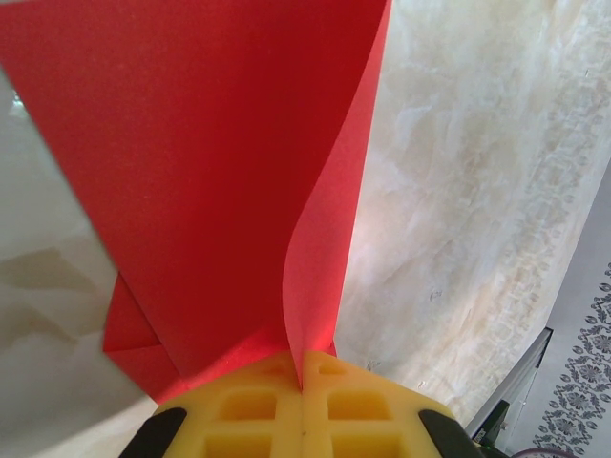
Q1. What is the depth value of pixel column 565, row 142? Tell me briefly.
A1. 286 millimetres or so.

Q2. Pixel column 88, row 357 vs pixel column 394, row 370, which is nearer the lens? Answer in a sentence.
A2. The nearer one is pixel column 88, row 357.

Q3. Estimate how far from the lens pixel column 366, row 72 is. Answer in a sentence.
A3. The camera is 103 millimetres from pixel column 366, row 72.

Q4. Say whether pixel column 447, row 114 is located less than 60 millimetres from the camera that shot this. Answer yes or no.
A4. No

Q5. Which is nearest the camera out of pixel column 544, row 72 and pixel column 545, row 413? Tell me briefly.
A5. Pixel column 544, row 72.

